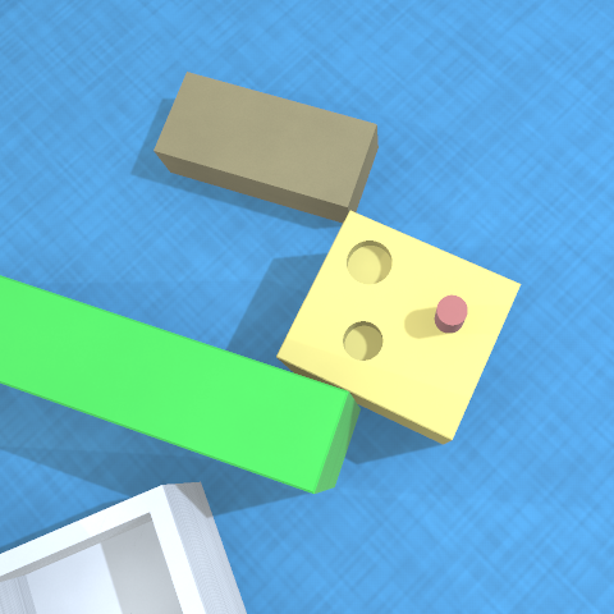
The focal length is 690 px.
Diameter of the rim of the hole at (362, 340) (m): 0.017
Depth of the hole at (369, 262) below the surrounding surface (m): 0.007
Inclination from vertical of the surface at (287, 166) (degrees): 90
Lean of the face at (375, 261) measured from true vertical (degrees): 90
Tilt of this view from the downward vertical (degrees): 15
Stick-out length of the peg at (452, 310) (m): 0.017
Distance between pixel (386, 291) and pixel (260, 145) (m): 0.109
